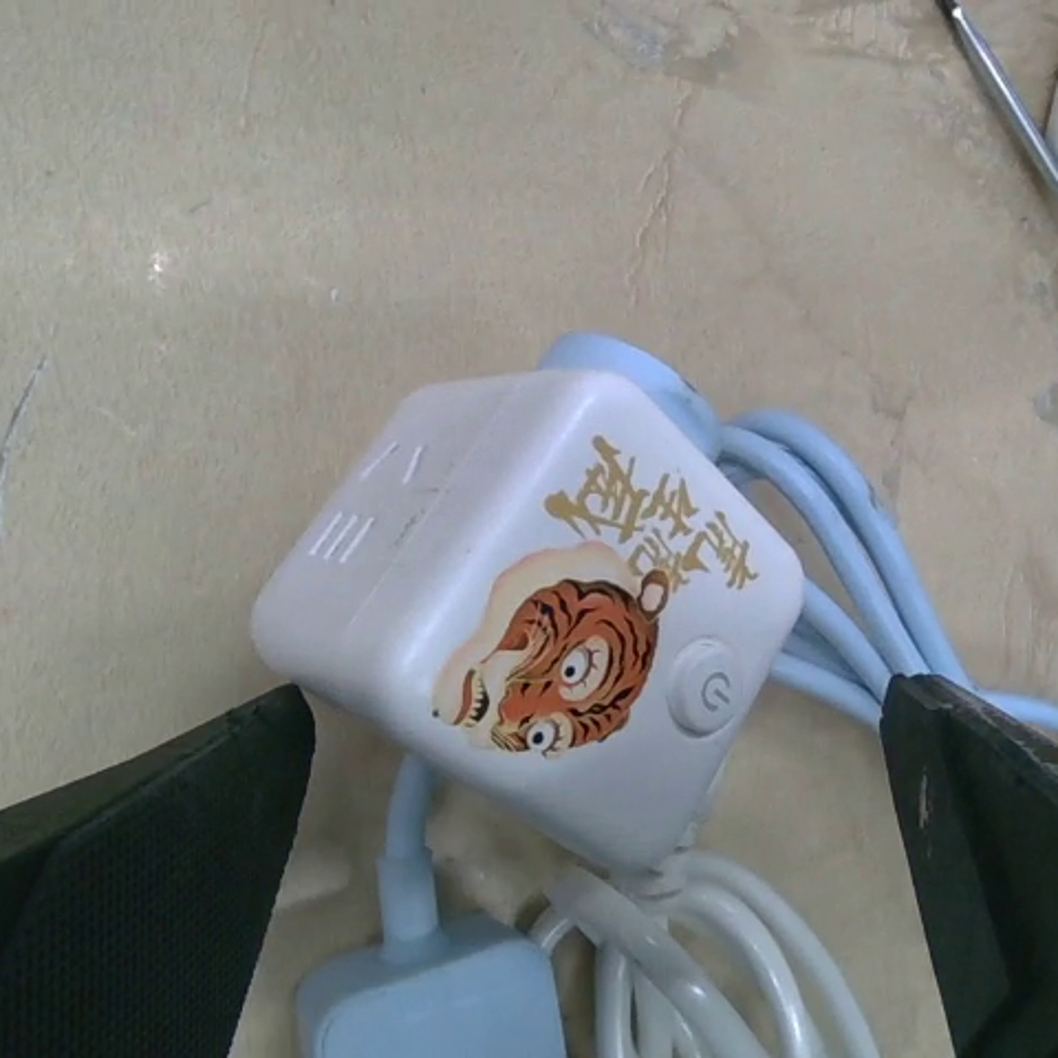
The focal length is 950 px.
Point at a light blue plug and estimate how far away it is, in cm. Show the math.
Location: (457, 1001)
Edge pixels: (300, 986), (554, 986)
Size in pixels = 554 − 300 = 254 px
Actual size ≈ 4.6 cm
Distance = focal length × actual size ÷ size in pixels = 950 × 4.6 ÷ 254 = 17.2 cm
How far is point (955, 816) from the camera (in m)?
0.12
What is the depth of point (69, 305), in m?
0.17
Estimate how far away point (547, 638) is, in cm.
12.0
